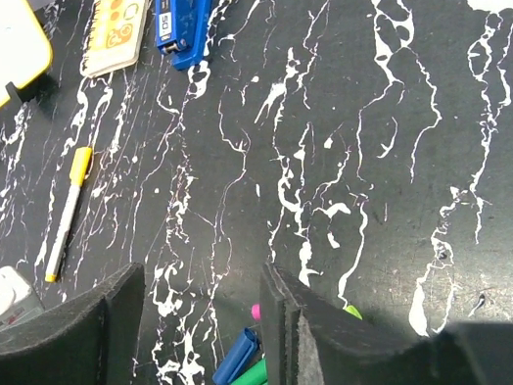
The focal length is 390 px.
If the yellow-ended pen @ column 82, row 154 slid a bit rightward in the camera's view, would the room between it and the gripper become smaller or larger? Smaller
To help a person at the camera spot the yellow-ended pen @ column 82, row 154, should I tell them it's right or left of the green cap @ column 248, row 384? Left
